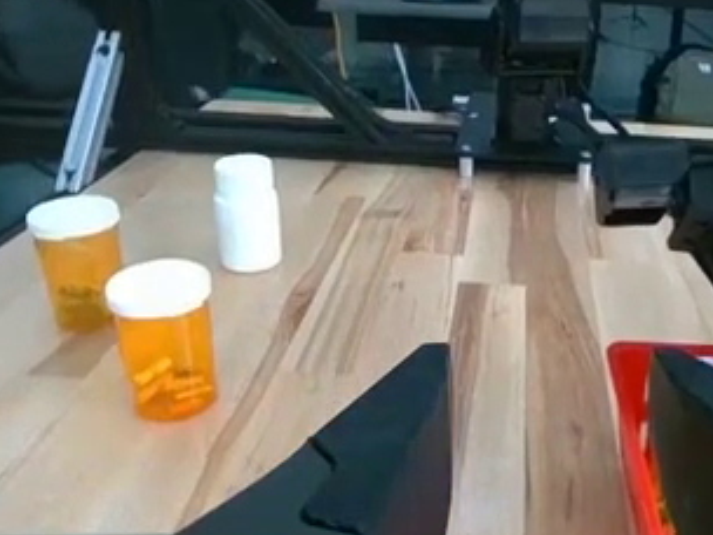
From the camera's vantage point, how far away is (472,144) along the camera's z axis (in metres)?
0.689

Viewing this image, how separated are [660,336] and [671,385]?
14.58 inches

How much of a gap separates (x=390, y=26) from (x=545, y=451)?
0.955m

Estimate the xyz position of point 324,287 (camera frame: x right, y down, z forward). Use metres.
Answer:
(-0.018, 0.013, 0.501)

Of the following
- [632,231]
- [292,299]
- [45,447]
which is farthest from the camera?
[632,231]

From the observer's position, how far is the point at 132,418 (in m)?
0.388

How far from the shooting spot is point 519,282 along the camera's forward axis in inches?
19.57

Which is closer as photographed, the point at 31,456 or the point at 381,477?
the point at 381,477

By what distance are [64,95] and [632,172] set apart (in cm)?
66.1

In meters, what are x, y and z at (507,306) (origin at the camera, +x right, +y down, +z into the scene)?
(0.096, 0.024, 0.469)

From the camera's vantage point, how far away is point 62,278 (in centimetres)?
44.8

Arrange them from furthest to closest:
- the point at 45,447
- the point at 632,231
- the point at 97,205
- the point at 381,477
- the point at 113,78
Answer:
the point at 113,78
the point at 632,231
the point at 97,205
the point at 45,447
the point at 381,477

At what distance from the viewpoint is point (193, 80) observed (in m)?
0.781

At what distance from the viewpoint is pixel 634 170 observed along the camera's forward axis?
276 mm

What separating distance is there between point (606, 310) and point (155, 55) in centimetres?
47.5

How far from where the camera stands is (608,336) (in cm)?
43.3

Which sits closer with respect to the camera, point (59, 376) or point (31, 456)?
point (31, 456)

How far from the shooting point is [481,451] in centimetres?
35.1

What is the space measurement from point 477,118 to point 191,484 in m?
0.487

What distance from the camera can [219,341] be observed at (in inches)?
17.65

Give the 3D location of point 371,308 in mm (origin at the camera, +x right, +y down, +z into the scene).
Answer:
(11, 25, 473)

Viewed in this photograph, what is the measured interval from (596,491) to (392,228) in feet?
0.977

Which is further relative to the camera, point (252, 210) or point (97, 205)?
point (252, 210)
